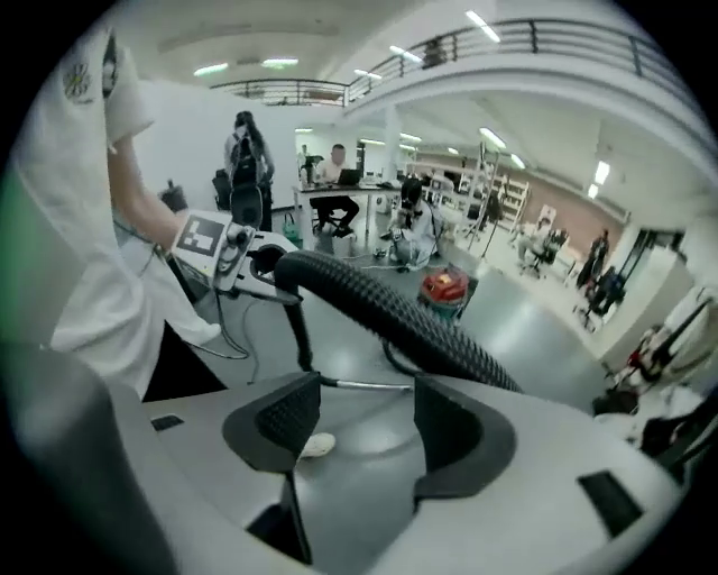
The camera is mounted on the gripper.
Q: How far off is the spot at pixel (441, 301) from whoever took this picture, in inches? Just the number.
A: 37.5
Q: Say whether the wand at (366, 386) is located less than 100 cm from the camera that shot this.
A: yes
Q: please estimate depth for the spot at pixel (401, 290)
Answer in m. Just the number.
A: 1.574
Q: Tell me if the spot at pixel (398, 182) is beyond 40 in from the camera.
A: yes
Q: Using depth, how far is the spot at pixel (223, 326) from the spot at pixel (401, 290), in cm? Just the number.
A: 154.0
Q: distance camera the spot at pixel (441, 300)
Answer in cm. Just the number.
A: 95.2
